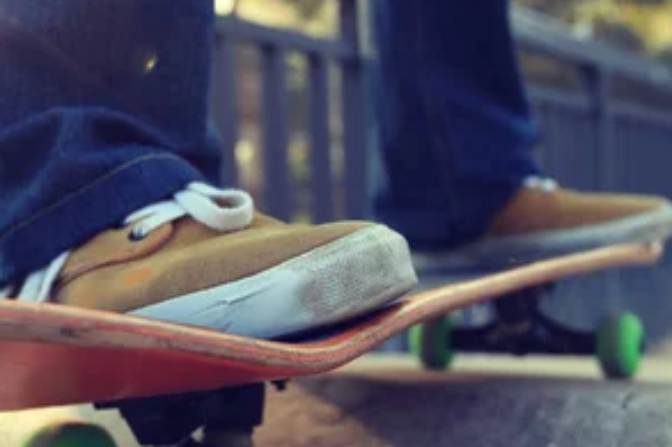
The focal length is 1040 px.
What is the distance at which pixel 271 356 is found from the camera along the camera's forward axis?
2.67 feet

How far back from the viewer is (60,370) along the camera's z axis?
78 cm

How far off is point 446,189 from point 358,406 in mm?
338

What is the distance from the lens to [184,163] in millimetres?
996

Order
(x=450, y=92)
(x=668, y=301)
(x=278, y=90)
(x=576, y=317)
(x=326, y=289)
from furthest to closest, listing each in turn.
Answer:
(x=668, y=301) > (x=576, y=317) > (x=278, y=90) > (x=450, y=92) > (x=326, y=289)

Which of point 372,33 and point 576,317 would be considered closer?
point 372,33

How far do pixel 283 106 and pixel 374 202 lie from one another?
1.80 feet

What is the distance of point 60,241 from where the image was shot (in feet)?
3.06

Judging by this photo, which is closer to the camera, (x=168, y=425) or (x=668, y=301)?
(x=168, y=425)

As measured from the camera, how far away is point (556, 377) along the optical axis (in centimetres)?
168

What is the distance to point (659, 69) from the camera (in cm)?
463

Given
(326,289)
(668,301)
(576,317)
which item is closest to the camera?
(326,289)

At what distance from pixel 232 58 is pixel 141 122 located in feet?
2.95

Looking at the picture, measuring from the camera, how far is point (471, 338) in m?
1.81

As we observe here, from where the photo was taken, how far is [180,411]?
1027 millimetres

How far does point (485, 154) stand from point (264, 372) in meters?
0.75

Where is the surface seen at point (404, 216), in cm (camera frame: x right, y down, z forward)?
(10, -1, 153)

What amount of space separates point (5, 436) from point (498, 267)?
0.73 m

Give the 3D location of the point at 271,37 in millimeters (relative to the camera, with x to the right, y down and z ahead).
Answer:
(-122, -355, 1977)

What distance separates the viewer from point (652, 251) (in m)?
1.66

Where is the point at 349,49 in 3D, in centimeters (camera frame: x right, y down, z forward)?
(3, -39, 228)

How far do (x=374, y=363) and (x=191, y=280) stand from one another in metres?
1.12

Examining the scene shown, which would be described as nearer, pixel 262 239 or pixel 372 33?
pixel 262 239
